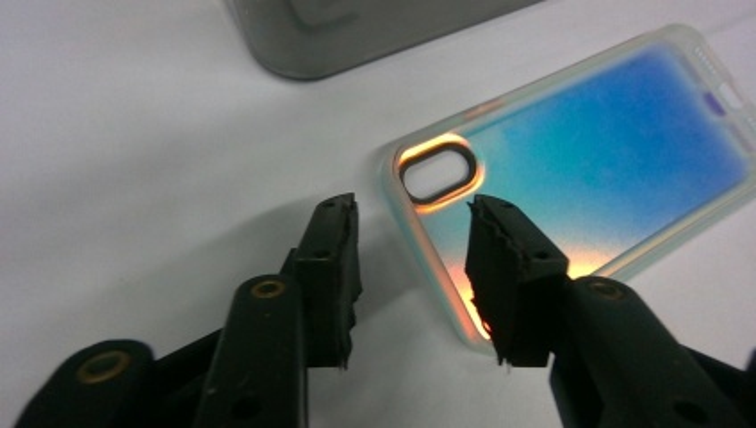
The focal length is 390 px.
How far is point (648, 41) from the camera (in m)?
0.16
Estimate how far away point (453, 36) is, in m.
0.15
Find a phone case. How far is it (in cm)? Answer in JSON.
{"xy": [612, 147], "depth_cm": 14.8}
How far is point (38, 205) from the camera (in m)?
0.12
